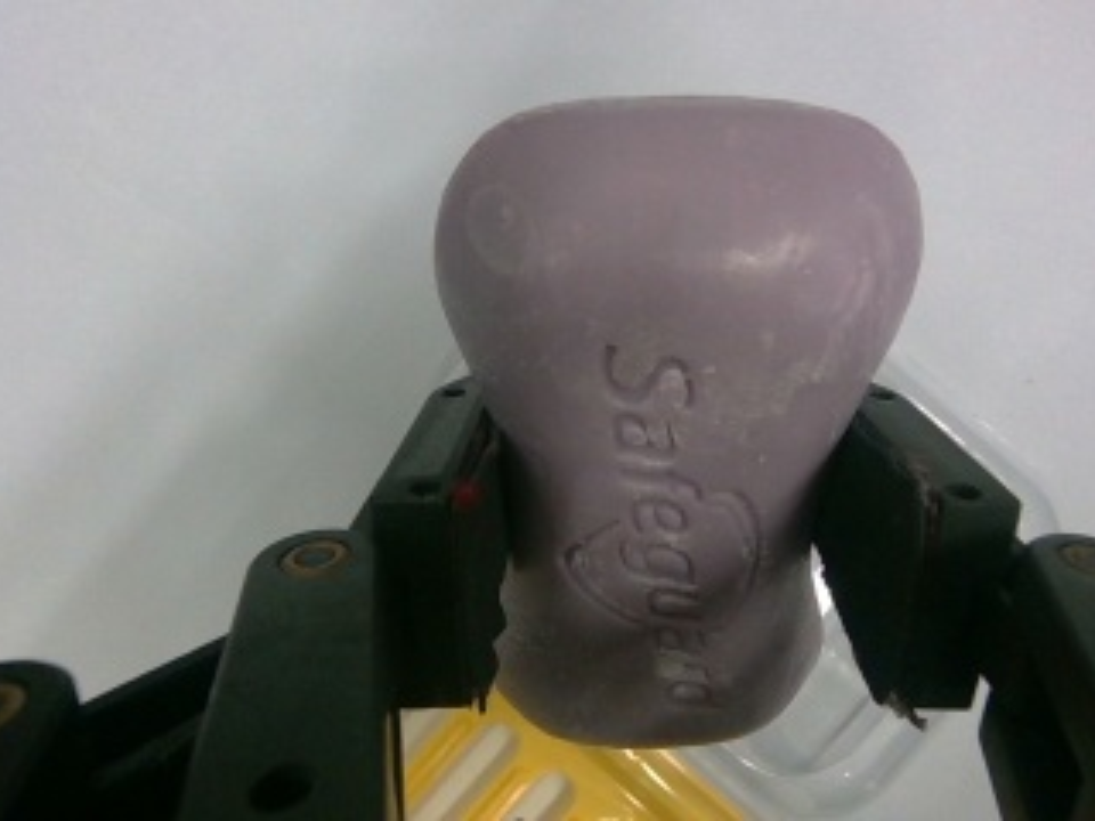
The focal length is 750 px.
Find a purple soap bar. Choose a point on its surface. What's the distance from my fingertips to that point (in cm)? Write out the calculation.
Where the fingertips would meet: at (655, 460), depth ≈ 11.4 cm
Purple soap bar: at (679, 234), depth ≈ 7.3 cm
Ahead = object depth - fingertip depth = 7.3 - 11.4 = -4.1 cm
Right of the fingertips ≈ -0.1 cm
Down from the fingertips ≈ -2.5 cm
Straight-line distance = √(ahead² + right² + down²) = √((-4.1)² + (-0.1)² + (-2.5)²) = 4.8 cm
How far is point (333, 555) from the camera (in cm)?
7.2
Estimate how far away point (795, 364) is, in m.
0.077
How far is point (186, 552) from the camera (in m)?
0.188
